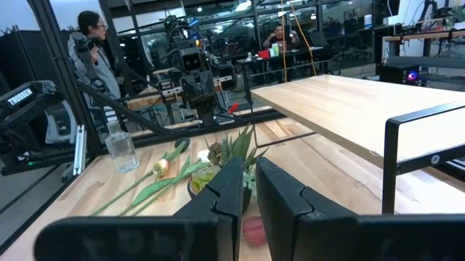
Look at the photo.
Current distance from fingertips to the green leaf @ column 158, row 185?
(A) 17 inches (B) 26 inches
A
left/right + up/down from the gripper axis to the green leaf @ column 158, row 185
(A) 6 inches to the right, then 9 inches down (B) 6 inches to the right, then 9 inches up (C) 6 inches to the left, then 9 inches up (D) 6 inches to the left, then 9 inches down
D
